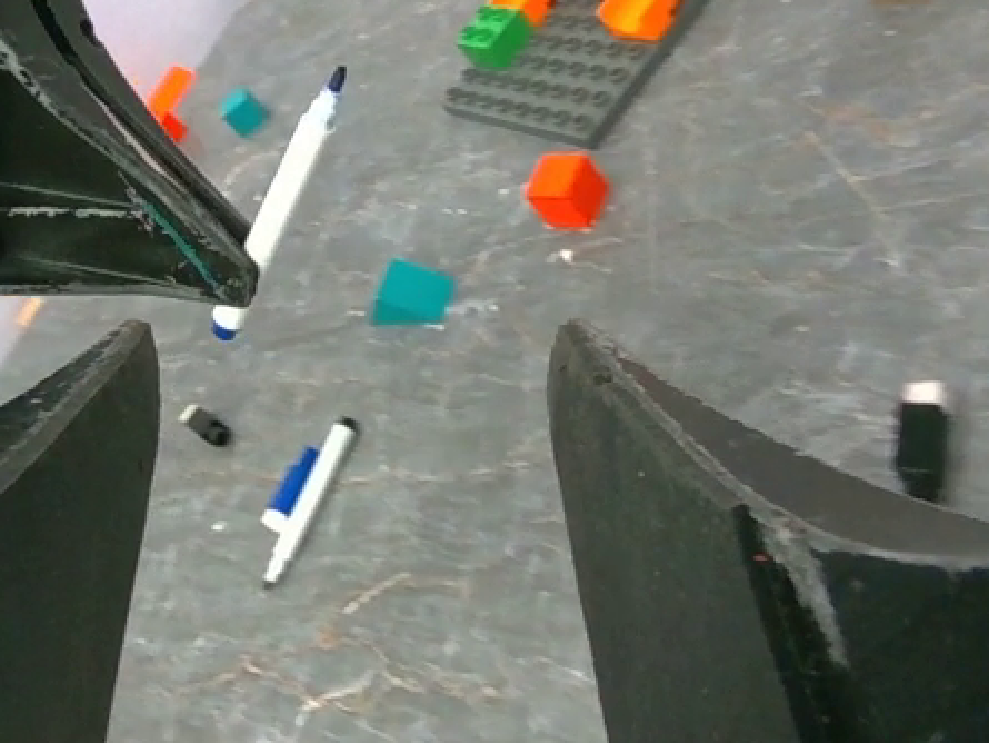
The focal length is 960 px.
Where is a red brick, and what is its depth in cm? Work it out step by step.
Pixel: (565, 187)
Opposite edges: (525, 191), (607, 191)
Apparent size = 607 - 525 = 82 px
Physical size: about 3.9 cm
Depth = focal length * physical size / apparent size = 960 * 3.9 / 82 = 45.7 cm
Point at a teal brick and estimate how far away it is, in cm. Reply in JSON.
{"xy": [410, 292], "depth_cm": 48.3}
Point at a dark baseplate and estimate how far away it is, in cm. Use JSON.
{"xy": [583, 72], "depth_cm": 50.9}
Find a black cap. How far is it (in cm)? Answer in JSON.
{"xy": [205, 423], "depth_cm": 53.2}
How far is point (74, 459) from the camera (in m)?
0.104
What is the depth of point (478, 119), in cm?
55.8
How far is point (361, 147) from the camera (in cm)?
62.8
